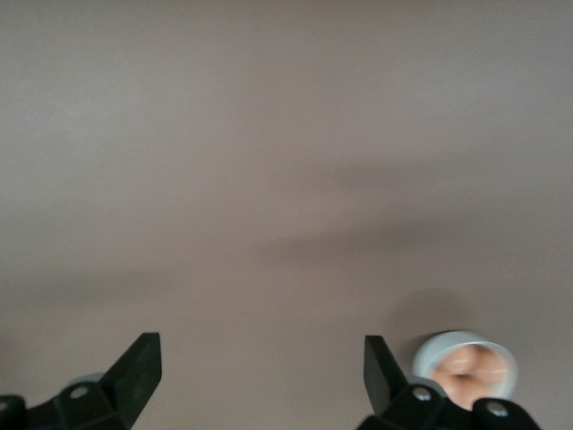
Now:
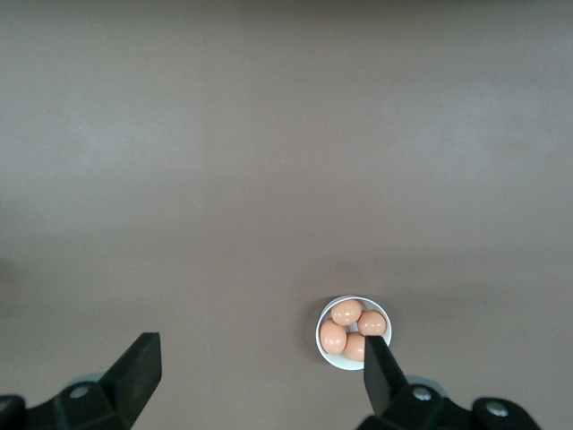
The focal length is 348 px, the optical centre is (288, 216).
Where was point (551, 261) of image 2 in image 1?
out of view
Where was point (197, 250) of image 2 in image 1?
[263, 299]
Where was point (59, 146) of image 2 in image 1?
[64, 185]
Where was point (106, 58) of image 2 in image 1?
[112, 54]
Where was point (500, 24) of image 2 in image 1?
out of view
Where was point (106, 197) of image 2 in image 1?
[137, 246]
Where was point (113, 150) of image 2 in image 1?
[139, 183]
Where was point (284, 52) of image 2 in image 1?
[367, 27]
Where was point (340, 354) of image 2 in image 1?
hidden
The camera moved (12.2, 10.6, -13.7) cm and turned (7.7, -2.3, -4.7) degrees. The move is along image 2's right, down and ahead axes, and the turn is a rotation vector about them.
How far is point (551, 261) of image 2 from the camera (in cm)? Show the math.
Match in image 1: out of view, so can't triangulate
Estimated depth ≈ 57.8 cm
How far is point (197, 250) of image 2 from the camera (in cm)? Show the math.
Match in image 1: (263, 299)
Lens distortion: small
With the camera's turn undone = (263, 299) rotated by (-7.7, 2.3, 4.7) degrees = (267, 348)
Disparity in y = 348 - 250 = 98 px
Pixels from centre = 348 - 216 = 132 px
Depth = (focal length × move down - pixels from centre × move ahead) / disparity = (348 × 10.6 - 132 × (-13.7)) / 98 = (3688.8 - (-1808.4)) / 98 = 5497.2 / 98 = 56.1 cm
